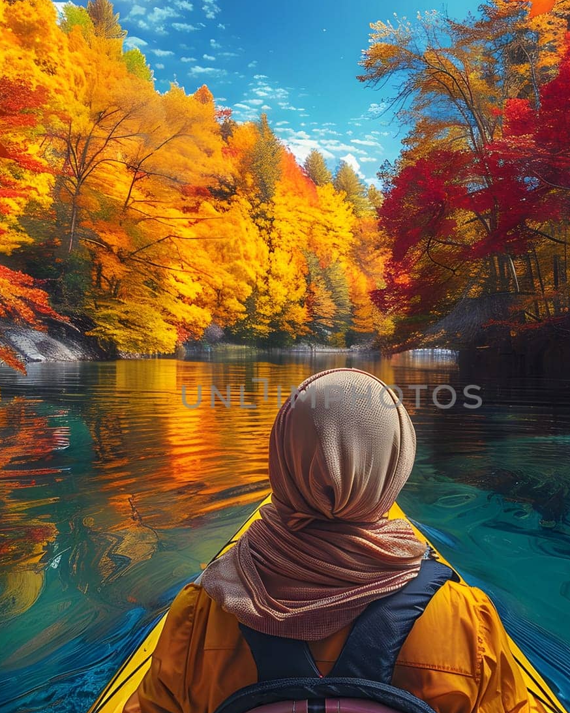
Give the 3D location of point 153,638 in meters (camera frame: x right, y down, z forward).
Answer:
(-0.31, 0.67, 1.25)

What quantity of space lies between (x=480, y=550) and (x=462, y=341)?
22.5 ft

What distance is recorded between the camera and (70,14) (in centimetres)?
1281

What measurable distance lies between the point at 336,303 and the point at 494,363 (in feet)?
20.9

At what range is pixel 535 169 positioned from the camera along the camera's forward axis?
7.22m

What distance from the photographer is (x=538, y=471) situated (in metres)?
3.62

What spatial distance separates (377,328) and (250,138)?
616 centimetres

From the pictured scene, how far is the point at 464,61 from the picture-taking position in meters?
9.11

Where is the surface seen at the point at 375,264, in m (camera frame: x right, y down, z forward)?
(2.45, -2.43, 14.18)

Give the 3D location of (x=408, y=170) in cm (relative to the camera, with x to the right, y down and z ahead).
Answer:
(216, -320, 924)

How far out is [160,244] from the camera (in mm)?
12462

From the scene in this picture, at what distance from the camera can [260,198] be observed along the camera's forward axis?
48.2ft

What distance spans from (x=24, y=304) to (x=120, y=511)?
7.69 meters

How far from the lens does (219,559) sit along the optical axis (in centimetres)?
61

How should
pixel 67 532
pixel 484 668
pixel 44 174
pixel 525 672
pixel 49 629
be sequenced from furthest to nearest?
pixel 44 174
pixel 67 532
pixel 49 629
pixel 525 672
pixel 484 668

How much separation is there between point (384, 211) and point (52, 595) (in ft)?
28.5

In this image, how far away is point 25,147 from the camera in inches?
367

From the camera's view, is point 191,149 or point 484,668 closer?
point 484,668

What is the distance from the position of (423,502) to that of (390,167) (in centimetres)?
807

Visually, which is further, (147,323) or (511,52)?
(147,323)

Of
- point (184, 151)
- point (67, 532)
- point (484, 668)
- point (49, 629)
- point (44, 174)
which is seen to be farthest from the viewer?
point (184, 151)

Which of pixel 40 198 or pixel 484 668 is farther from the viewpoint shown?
pixel 40 198

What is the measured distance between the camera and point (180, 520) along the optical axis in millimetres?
2942
